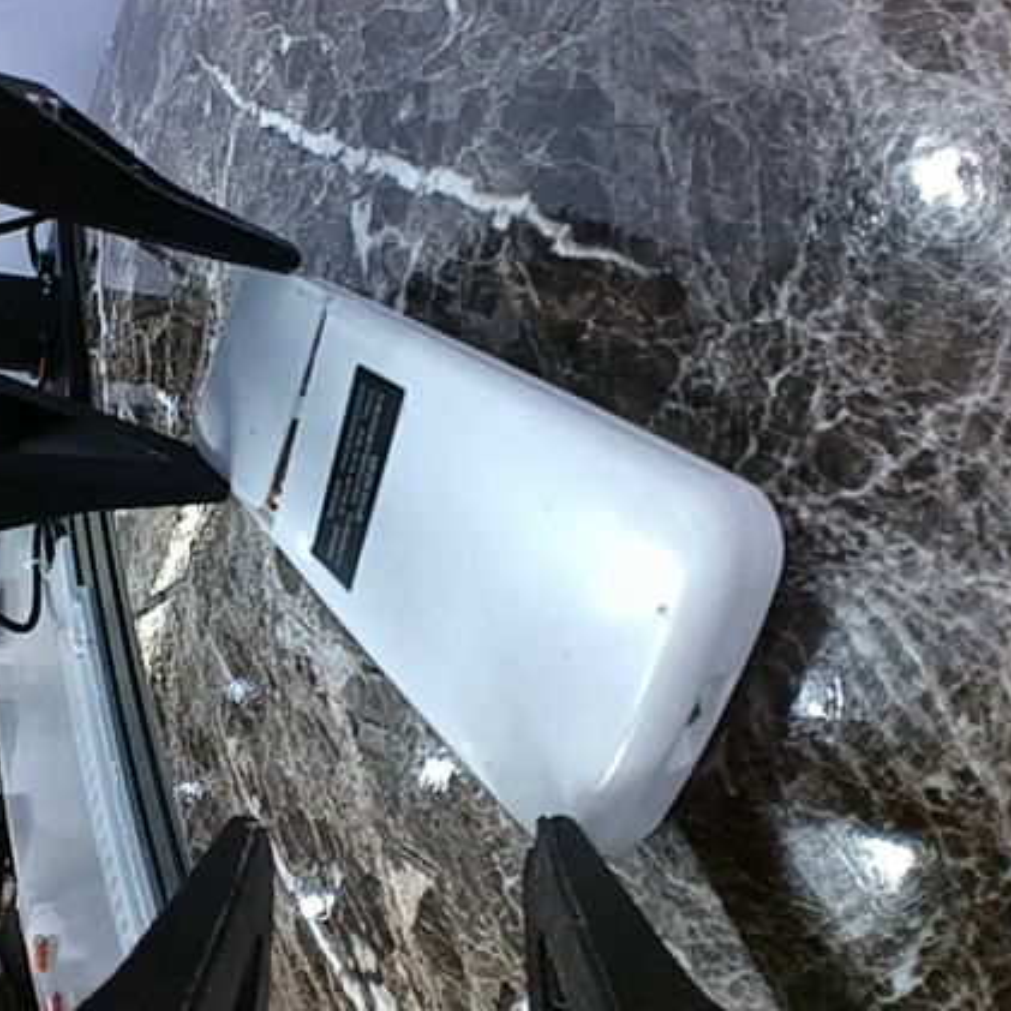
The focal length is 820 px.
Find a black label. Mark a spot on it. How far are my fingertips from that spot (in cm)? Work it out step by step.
Where the fingertips would meet: pixel (403, 853), depth ≈ 9.4 cm
Black label: pixel (371, 416), depth ≈ 14.0 cm
Ahead = object depth - fingertip depth = 14.0 - 9.4 = 4.6 cm
Right of the fingertips ≈ -0.5 cm
Down from the fingertips ≈ -5.5 cm
Total distance = sqrt(ahead^2 + right^2 + down^2) = sqrt(4.6^2 + (-0.5)^2 + (-5.5)^2) = 7.2 cm
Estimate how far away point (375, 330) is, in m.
0.14
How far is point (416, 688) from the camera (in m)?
0.12
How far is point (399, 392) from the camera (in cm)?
13.4
